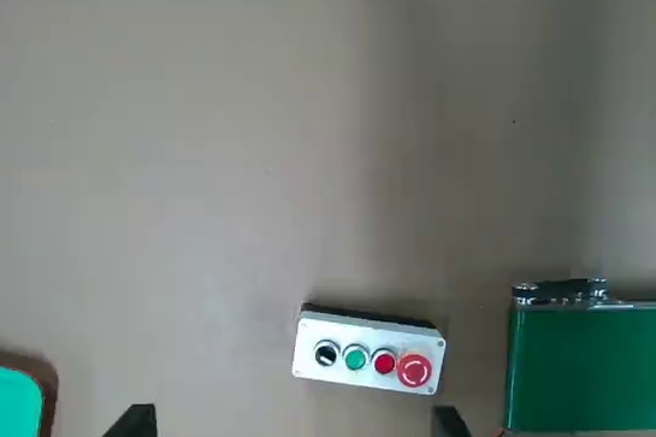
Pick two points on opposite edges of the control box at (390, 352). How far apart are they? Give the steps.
True size ≈ 16.8 cm
Edges: (297, 340), (442, 360)
Size in pixels = √((442 − 297)² + (360 − 340)²) = 146 px
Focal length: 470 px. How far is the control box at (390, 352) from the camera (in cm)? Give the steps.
Distance = focal length × true size / size in pixels = 470 × 16.8 / 146 = 54.1 cm
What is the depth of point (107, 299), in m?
0.590
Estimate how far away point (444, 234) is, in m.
0.578
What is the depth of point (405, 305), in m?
0.594
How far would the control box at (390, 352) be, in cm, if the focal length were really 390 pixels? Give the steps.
Distance = focal length × true size / size in pixels = 390 × 16.8 / 146 = 44.9 cm
